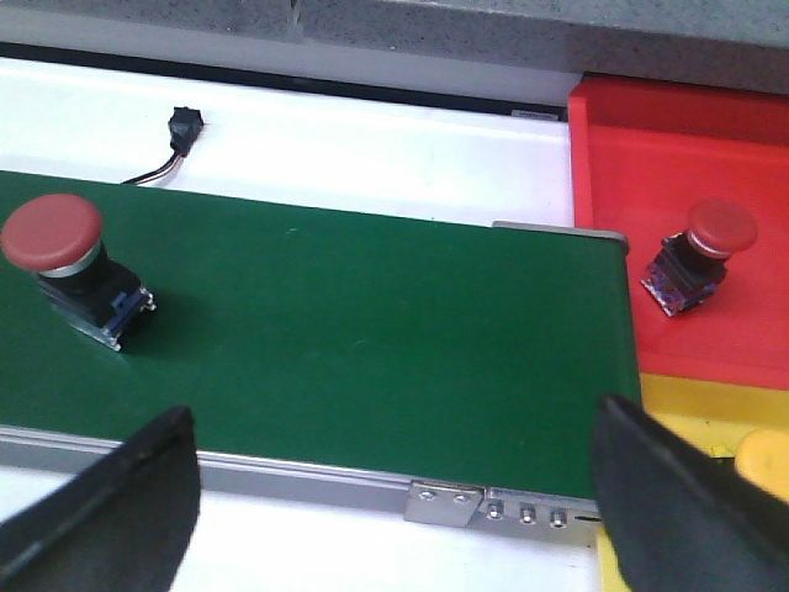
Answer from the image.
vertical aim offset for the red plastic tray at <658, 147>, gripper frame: Up by 0.003 meters.
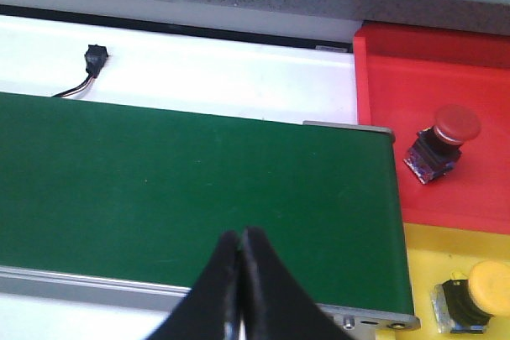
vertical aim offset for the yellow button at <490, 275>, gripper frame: Down by 0.105 meters.
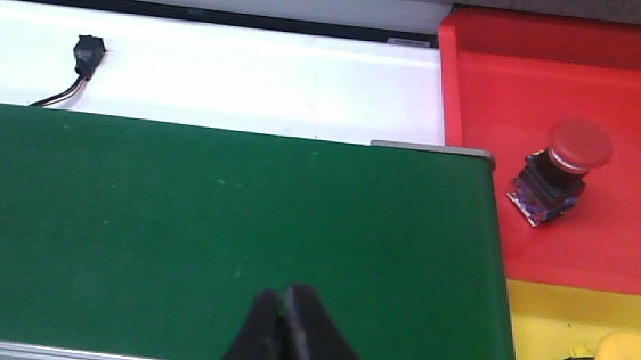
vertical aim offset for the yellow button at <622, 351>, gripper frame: Down by 0.105 meters.
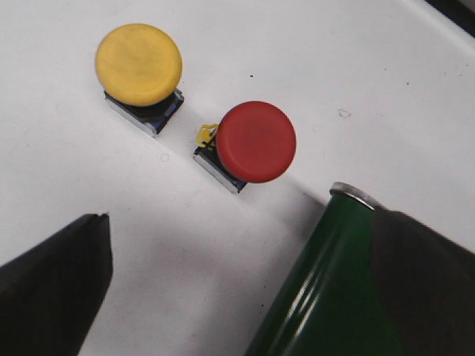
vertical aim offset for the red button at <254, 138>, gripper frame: Up by 0.014 meters.
